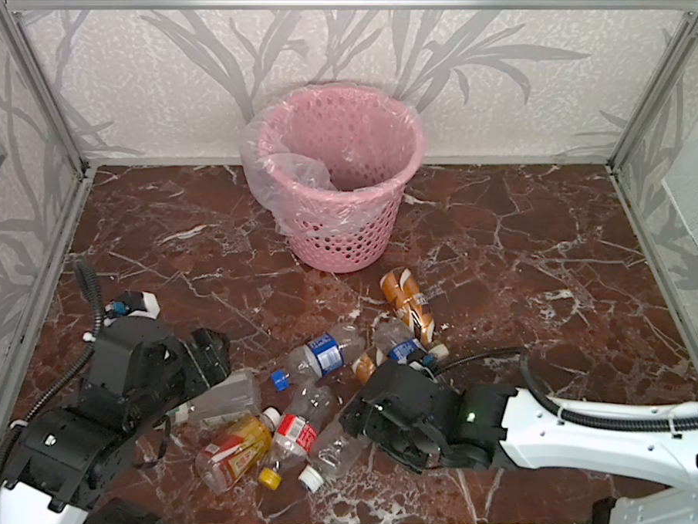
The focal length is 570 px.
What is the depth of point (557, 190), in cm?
120.0
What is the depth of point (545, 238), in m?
1.115
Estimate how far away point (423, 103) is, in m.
1.180
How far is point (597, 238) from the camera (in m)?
1.116
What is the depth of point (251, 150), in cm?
88.8
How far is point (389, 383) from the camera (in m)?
0.630
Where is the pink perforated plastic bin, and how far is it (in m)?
(335, 161), 1.110 m
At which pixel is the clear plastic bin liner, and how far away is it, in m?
(315, 155), 1.087 m
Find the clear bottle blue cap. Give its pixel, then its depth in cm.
(327, 353), 89.4 cm
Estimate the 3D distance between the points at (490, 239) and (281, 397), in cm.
51.0
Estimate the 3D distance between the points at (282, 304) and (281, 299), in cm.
1.0
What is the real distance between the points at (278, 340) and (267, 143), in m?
0.335
